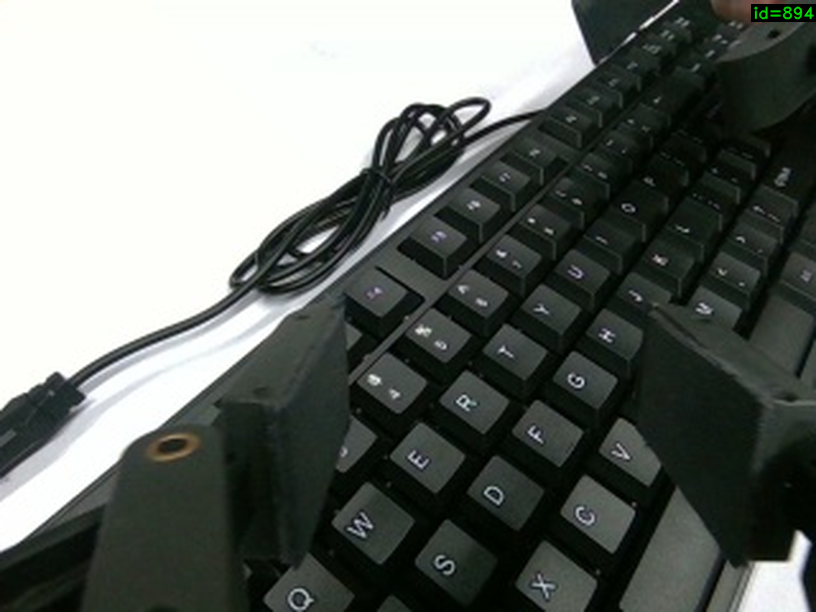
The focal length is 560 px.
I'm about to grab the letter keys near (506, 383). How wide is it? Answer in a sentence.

The physical width of the letter keys near (506, 383) comes out to 0.6 inches.

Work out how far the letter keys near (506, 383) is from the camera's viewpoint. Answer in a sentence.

Along the camera's viewing axis, the letter keys near (506, 383) is 5.8 inches out.

